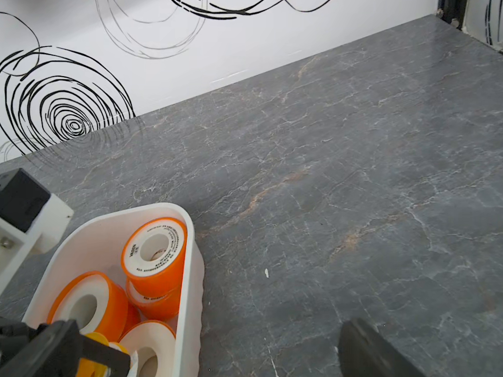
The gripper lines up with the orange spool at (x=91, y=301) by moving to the left.
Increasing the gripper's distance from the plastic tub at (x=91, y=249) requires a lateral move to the right.
